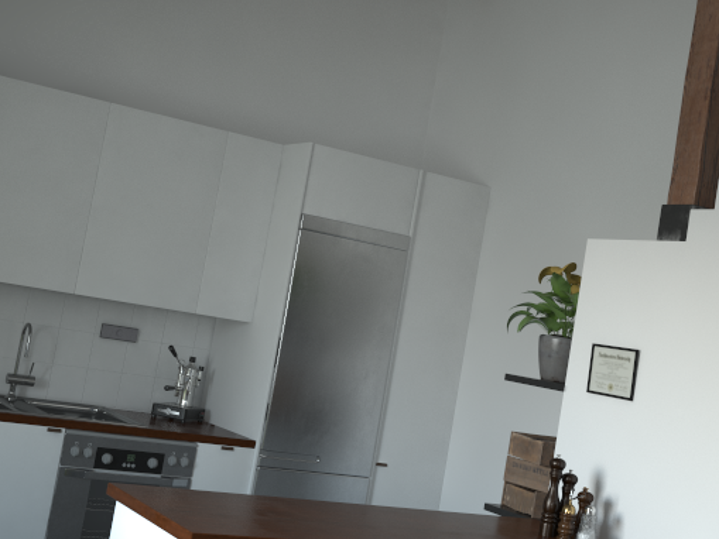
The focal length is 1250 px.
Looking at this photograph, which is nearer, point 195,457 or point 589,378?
point 589,378

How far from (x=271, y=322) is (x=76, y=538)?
1316 mm

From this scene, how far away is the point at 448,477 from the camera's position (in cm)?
645

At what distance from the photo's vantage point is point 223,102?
6.62 meters

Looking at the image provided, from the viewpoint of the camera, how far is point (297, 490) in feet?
19.8

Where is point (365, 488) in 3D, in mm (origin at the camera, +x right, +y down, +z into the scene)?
(30, 1082, 6227)

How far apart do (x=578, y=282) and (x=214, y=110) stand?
2406 millimetres

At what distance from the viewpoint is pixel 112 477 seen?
18.4ft

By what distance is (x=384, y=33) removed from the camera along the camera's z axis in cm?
707

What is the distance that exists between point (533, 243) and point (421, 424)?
1.09 meters

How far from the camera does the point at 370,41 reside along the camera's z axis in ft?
23.1

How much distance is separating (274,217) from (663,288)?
2.41 m

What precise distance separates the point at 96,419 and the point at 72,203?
1084 mm

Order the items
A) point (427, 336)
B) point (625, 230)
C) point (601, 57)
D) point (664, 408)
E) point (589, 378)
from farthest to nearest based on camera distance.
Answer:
1. point (427, 336)
2. point (601, 57)
3. point (625, 230)
4. point (589, 378)
5. point (664, 408)

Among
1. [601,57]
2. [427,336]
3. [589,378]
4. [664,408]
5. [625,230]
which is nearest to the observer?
[664,408]

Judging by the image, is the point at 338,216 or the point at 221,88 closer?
the point at 338,216

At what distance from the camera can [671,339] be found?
4279 millimetres

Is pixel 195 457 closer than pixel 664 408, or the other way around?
pixel 664 408

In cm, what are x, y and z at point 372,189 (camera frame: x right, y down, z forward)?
(6, -40, 621)

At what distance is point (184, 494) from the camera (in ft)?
13.0

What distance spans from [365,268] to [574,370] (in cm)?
171

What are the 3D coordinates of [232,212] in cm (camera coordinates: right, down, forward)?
(-62, -28, 617)

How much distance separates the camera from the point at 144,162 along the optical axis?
5.95 meters
